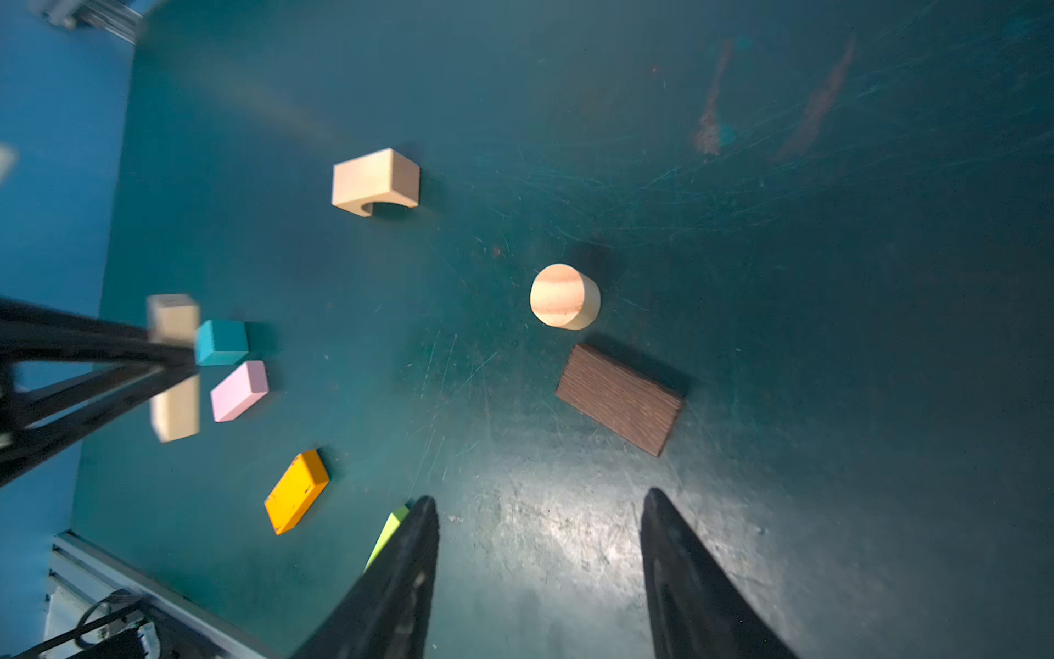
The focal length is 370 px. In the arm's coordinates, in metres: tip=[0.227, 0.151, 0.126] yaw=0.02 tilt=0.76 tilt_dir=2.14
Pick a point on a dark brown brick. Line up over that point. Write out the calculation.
Dark brown brick: at (621, 400)
Spot straight below the gripper: (615, 441)
Gap right in the image ≈ 0.004 m
Gap up in the image ≈ 0.020 m
Image right, in the arm's axes = (cos(yaw), sin(yaw)) = (cos(0.02), sin(0.02)) = (1.000, 0.020)
Image up, in the arm's axes = (-sin(yaw), cos(yaw)) = (-0.020, 1.000)
Move = gap right × image right + gap up × image up = 0.004 × (1.000, 0.020) + 0.020 × (-0.020, 1.000) = (0.004, 0.020) m
New position = tip + move = (0.227, 0.151) + (0.004, 0.020) = (0.231, 0.171) m
Length of the move = √(0.004² + 0.020²) = 0.02040 m
Already lined up (within 0.02 m)? 0.02040 ≥ 0.02, so no
